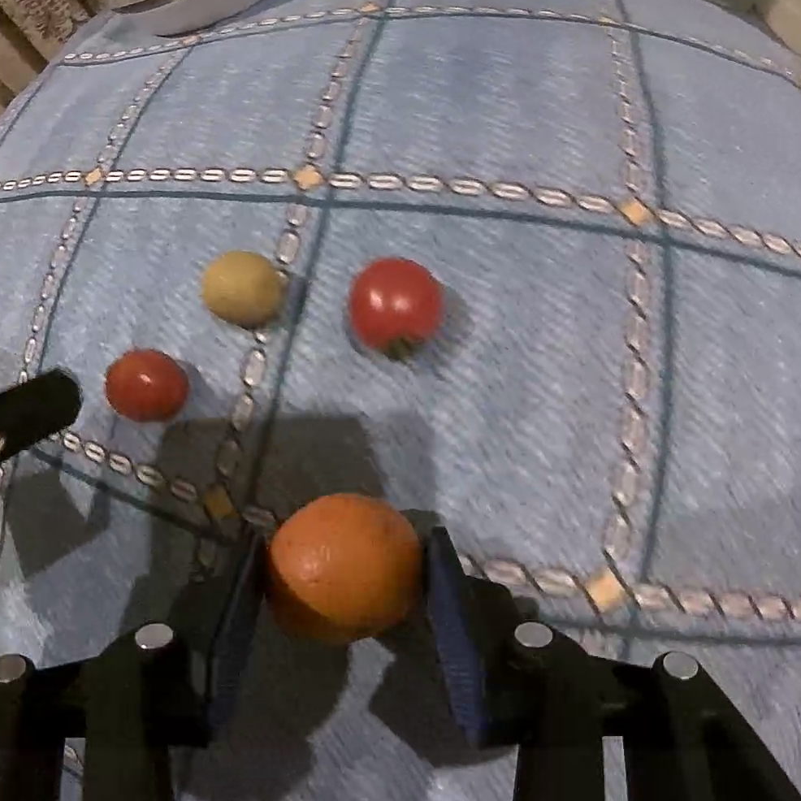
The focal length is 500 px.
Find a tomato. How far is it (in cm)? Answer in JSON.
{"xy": [396, 300], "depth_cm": 14.2}
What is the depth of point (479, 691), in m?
0.07
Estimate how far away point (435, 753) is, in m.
0.13
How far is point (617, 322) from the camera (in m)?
0.14
